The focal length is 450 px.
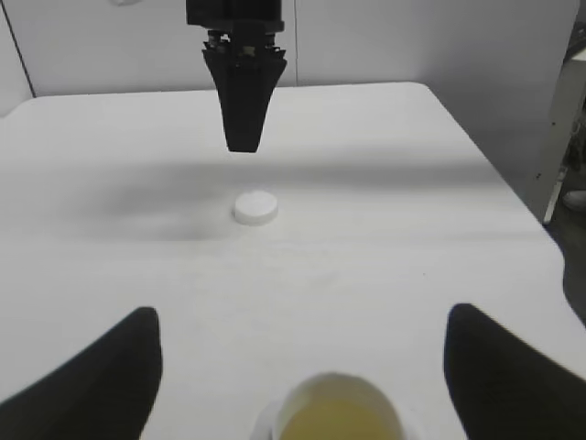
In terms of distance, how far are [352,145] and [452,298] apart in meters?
0.237

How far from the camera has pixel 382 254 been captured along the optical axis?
1.203 ft

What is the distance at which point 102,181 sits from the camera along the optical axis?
459 millimetres

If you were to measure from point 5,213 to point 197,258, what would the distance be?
0.668 ft

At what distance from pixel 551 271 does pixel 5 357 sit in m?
0.387

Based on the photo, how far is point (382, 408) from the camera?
23.1 cm

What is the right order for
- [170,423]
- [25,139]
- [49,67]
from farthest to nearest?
1. [49,67]
2. [25,139]
3. [170,423]

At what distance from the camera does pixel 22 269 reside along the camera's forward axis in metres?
0.361

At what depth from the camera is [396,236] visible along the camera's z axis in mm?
385

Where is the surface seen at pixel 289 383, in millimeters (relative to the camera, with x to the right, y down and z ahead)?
(-2, 109, 277)

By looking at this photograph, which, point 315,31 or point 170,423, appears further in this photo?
point 315,31

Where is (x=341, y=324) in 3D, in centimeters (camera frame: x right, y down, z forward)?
(3.4, 8.3, 31.1)

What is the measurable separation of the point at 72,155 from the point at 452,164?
0.415m

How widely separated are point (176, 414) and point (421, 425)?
0.139 metres

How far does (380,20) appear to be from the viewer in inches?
26.47

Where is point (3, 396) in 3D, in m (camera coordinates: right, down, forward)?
(-0.174, 0.115, 0.272)

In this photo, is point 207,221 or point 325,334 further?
point 207,221

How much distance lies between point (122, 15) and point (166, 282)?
1.637 feet

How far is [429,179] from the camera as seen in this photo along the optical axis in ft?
1.493

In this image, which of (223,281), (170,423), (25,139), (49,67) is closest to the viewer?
(170,423)

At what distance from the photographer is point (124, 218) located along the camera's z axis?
0.406 meters

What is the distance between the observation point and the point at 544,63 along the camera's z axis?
0.696 m
